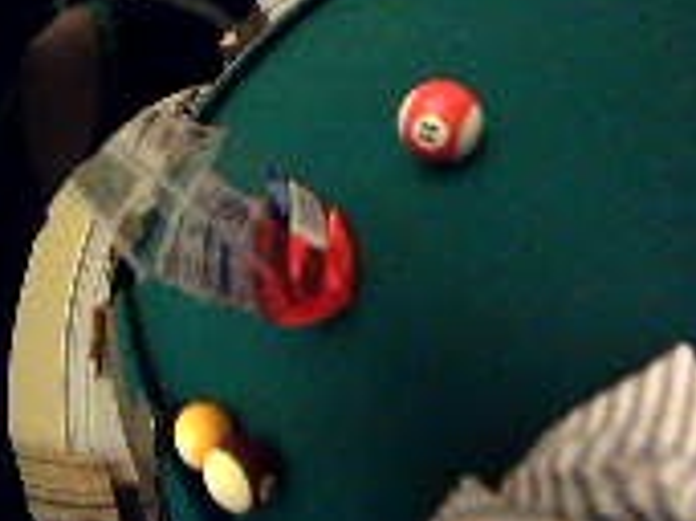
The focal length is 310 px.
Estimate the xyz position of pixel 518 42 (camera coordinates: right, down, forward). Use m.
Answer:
(0.141, -0.217, 0.228)

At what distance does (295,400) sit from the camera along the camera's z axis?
0.23m

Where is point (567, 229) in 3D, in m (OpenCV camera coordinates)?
(0.125, -0.021, 0.149)

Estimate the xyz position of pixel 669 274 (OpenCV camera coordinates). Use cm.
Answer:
(16.5, 0.3, 10.3)

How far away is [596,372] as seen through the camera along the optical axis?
113 mm

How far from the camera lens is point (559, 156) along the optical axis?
0.17 metres

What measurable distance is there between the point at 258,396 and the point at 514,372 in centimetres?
21.3

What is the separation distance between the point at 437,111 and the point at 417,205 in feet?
0.23

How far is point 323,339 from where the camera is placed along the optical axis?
231mm

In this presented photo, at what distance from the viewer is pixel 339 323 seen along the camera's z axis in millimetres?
226

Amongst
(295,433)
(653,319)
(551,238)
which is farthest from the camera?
(295,433)

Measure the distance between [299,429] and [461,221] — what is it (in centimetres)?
19.4

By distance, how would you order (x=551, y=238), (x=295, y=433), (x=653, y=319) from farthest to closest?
(x=295, y=433) → (x=551, y=238) → (x=653, y=319)

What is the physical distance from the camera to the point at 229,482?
0.18 meters

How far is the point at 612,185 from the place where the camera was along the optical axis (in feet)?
0.46

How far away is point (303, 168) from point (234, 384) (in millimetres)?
223

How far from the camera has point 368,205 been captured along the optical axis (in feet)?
0.83

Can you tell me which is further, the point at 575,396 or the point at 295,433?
the point at 295,433

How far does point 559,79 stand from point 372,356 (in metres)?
0.26

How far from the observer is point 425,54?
0.30m

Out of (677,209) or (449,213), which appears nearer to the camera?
(677,209)

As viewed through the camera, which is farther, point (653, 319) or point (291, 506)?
point (291, 506)

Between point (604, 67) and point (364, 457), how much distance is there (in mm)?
350
